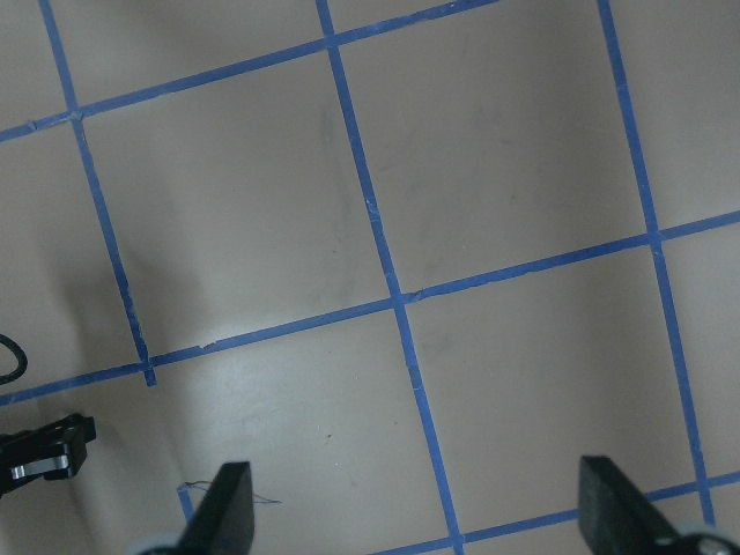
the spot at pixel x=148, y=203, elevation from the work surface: 0.0 centimetres
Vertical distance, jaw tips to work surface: 33.6 centimetres
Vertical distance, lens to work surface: 49.0 centimetres
